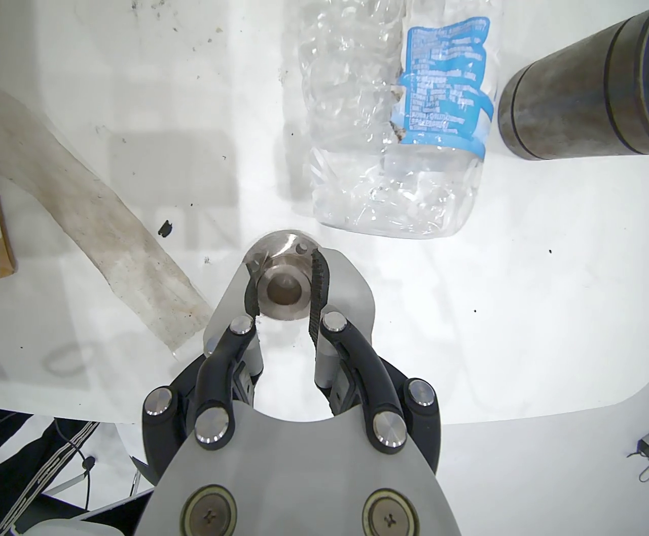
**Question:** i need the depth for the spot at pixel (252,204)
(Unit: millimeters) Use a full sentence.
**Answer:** The range from the camera to the spot at pixel (252,204) is 144 mm.

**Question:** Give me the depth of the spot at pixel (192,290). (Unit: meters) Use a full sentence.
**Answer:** Looking through the camera, the spot at pixel (192,290) is about 0.16 m away.

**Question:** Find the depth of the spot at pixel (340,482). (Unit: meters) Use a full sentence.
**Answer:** The spot at pixel (340,482) is at a depth of 0.06 m.

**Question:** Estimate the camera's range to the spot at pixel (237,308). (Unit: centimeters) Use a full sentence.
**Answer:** Seen from the camera, the spot at pixel (237,308) lies at a depth of 9 cm.

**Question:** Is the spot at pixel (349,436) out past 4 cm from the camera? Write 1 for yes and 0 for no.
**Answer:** 1

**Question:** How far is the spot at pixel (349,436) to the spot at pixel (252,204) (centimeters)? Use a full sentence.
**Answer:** The distance separating the spot at pixel (349,436) and the spot at pixel (252,204) is roughly 12 cm.

